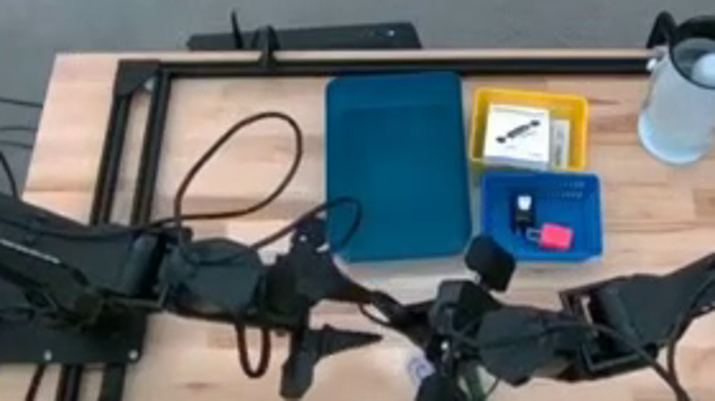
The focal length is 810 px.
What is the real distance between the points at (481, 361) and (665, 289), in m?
0.188
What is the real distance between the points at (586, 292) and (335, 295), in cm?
28.0
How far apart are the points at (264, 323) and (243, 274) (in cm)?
10.0
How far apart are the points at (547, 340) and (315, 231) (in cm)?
29.9
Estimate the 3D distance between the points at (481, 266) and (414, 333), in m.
0.094
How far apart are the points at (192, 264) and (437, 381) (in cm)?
24.5
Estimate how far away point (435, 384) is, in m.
0.751
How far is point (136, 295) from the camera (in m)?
0.748
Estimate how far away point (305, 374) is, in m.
0.763
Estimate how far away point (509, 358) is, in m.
0.669
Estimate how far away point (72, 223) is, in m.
0.743
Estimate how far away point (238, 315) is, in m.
0.787
